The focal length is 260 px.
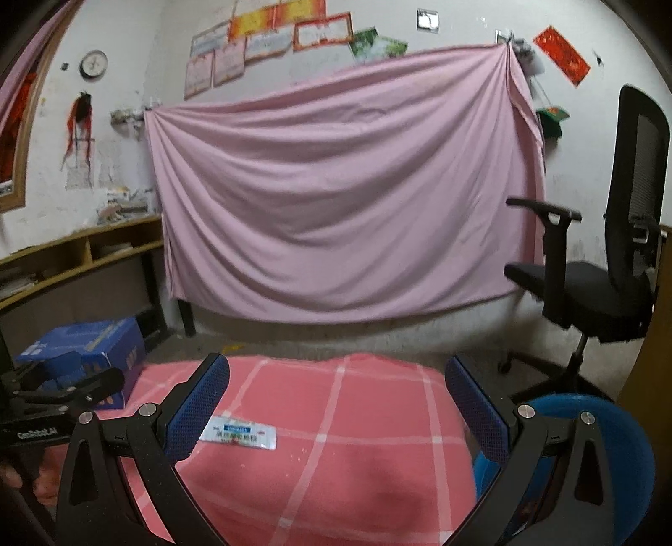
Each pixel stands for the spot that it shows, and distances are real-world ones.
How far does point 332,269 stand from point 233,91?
3.192ft

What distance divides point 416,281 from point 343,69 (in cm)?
92.7

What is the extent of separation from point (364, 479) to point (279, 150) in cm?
103.0

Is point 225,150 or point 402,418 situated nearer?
point 402,418

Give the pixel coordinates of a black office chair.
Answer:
(596,285)

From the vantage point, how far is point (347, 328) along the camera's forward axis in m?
1.14

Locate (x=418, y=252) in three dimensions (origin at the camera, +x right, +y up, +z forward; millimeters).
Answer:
(324, 105, 941)

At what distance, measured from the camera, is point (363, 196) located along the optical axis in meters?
0.92

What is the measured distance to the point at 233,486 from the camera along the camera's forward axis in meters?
0.14

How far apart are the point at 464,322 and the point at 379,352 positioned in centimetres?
41.2

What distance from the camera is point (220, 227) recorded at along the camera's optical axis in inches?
40.55

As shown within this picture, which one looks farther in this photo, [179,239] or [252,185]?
[179,239]

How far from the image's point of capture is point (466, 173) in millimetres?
819

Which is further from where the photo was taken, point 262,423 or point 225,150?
point 225,150

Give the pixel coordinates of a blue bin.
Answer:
(634,462)

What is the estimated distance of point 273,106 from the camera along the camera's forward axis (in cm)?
86.4

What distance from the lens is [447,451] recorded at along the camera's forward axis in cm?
16.7

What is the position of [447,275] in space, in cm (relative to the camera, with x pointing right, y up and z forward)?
(44.6, 1.8, 94.7)

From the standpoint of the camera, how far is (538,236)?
2.518 feet
